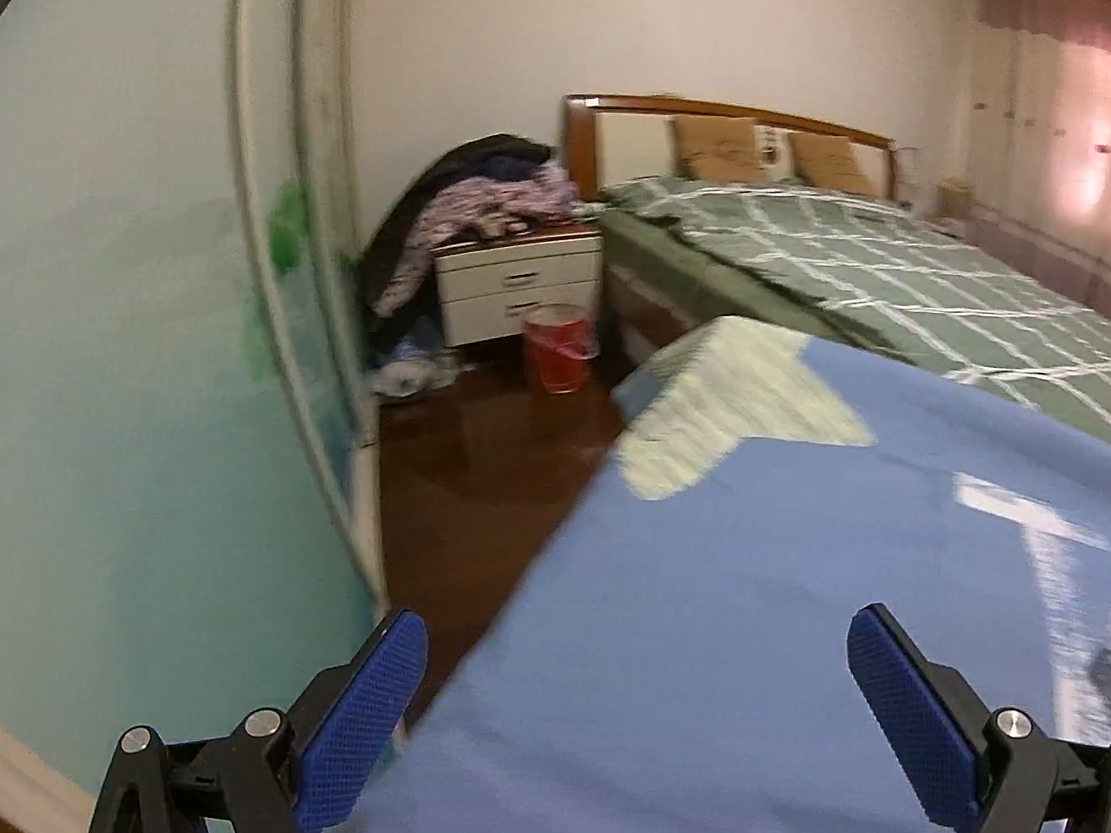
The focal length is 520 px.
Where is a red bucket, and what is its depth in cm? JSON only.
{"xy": [558, 331], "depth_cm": 168.8}
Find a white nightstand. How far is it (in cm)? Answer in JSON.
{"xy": [487, 286], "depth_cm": 169.0}
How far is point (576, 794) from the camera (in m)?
0.135
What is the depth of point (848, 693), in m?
0.162
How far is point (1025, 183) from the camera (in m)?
2.073
